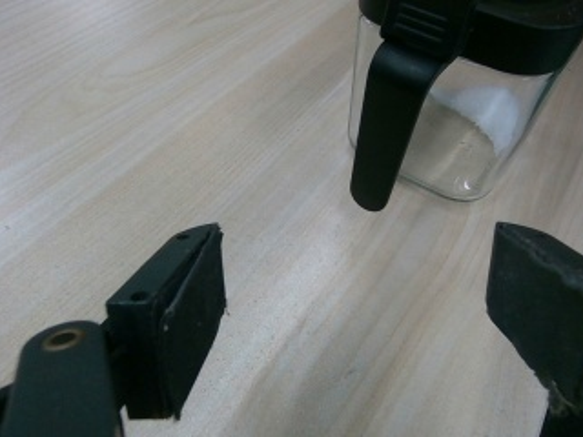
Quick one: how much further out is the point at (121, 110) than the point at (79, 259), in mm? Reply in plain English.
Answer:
Something like 53 mm.
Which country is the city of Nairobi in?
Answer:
Kenya
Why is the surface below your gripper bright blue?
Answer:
The surface isn't bright blue; it's a pale, light brown with a wood grain.
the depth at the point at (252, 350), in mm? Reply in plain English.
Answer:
The camera is 137 mm from the point at (252, 350).
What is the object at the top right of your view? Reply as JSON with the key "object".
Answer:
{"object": "clear glass jar with a black lid and handle"}
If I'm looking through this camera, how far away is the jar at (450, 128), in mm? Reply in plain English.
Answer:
141 mm, roughly.
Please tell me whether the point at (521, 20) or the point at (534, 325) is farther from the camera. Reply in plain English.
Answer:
My answer is the point at (521, 20).
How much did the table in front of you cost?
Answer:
I can't tell what the table cost just by looking at it.
